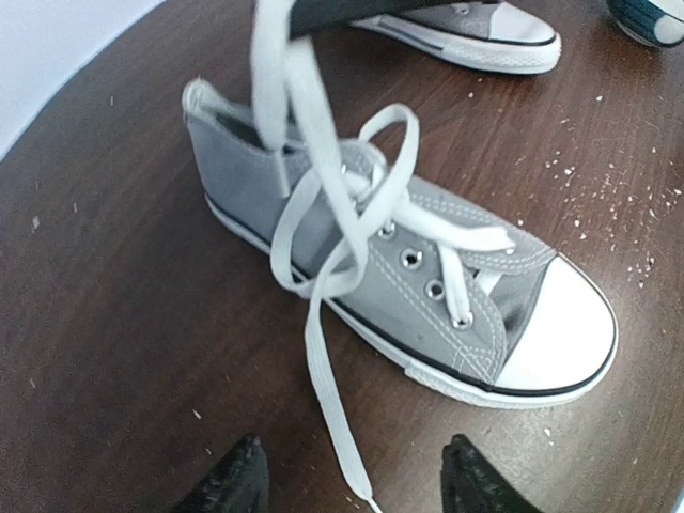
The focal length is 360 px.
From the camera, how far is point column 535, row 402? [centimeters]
About 14.1 cm

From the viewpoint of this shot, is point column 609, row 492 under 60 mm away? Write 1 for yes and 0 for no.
0

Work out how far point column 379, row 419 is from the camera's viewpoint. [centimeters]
About 17.2 cm

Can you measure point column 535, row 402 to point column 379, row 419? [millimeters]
About 78 mm

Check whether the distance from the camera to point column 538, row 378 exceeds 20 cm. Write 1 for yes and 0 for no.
0

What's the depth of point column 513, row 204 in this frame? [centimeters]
About 20.7 cm

